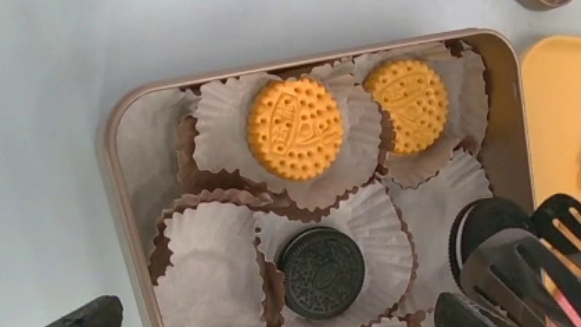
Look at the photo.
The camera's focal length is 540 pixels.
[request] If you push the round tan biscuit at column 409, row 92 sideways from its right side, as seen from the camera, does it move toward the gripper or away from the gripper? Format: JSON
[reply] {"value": "toward the gripper"}
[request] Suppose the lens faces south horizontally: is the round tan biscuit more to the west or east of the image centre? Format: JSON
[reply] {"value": "west"}
